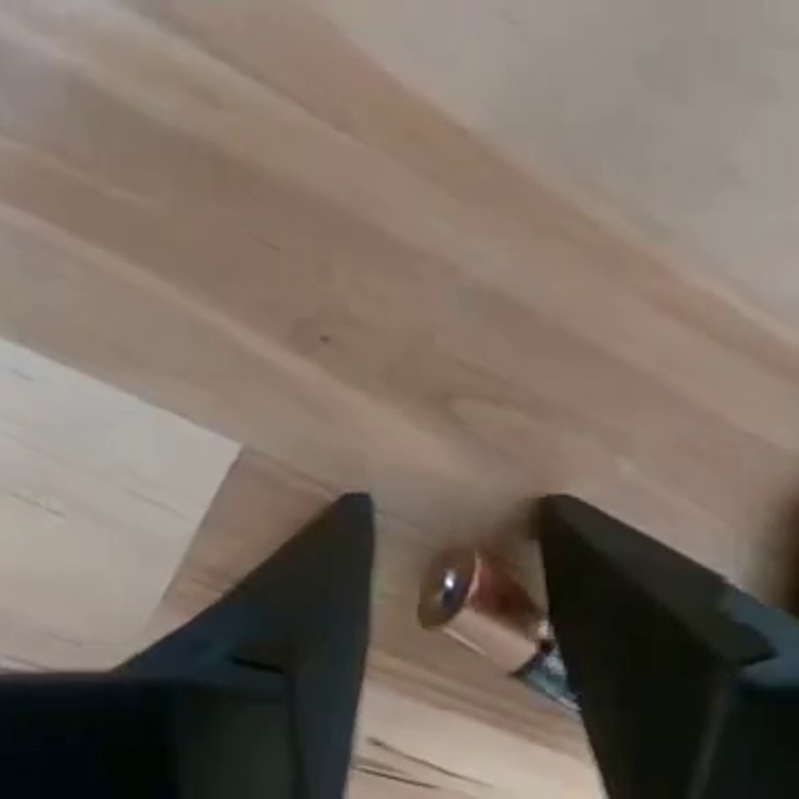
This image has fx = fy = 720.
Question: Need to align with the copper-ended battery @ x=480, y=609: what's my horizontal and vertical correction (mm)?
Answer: 2 millimeters right and 12 millimeters down

